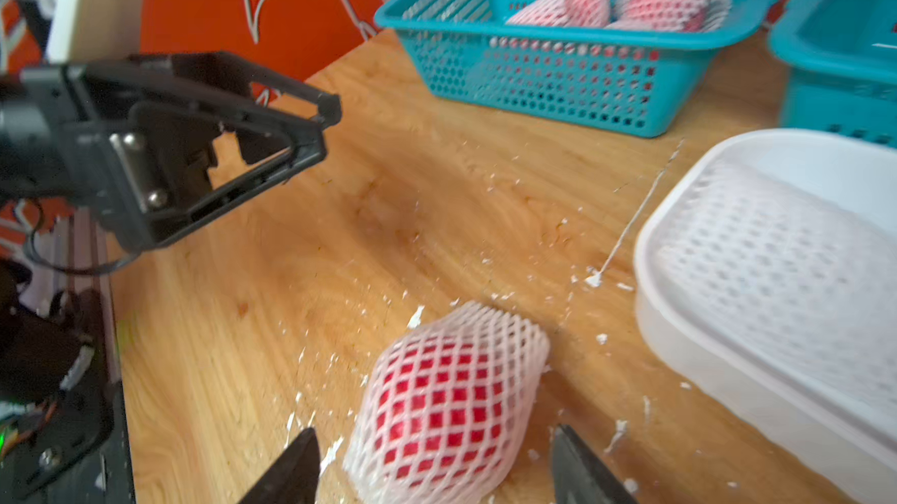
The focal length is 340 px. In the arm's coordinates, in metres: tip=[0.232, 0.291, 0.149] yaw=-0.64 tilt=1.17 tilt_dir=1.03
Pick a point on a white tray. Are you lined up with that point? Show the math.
White tray: pixel (778, 406)
Going straight down, the gripper lands at: (479, 488)
Gap right in the image ≈ 0.132 m
Gap up in the image ≈ 0.025 m
Image right, in the arm's axes = (cos(yaw), sin(yaw)) = (cos(-0.64), sin(-0.64)) = (0.802, -0.597)
Image up, in the arm's axes = (-sin(yaw), cos(yaw)) = (0.597, 0.802)
Move = gap right × image right + gap up × image up = 0.132 × (0.802, -0.597) + 0.025 × (0.597, 0.802) = (0.121, -0.059) m
New position = tip + move = (0.232, 0.291) + (0.121, -0.059) = (0.353, 0.232) m
Length of the move = √(0.121² + (-0.059)²) = 0.135 m
Lined up (within 0.02 m)? 0.135 ≥ 0.02, so no
